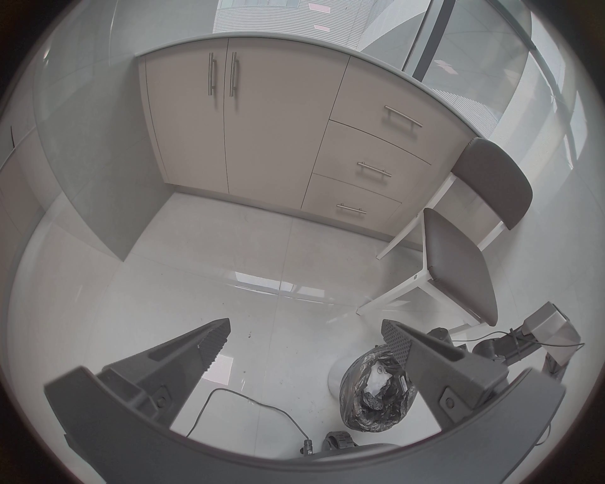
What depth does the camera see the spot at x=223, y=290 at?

~23.9 inches

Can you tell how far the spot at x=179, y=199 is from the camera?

~31.6 inches

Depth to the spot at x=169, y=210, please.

~29.4 inches

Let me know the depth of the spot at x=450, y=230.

~18.9 inches

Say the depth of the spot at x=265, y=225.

~33.4 inches

